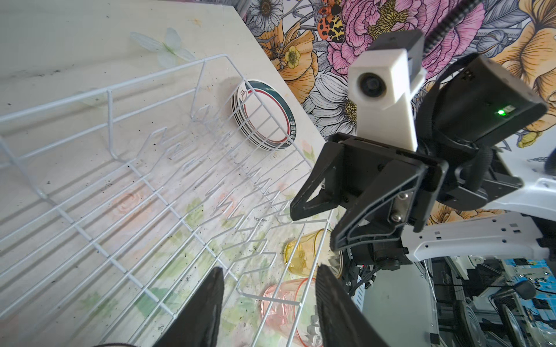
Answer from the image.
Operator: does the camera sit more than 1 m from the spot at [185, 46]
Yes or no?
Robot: No
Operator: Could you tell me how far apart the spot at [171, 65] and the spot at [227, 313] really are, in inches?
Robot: 17 in
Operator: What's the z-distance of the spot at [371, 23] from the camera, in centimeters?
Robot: 54 cm
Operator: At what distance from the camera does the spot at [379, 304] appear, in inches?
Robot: 21 in
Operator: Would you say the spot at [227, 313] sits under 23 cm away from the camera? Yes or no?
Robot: No
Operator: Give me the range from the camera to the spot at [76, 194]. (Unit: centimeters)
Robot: 23 cm
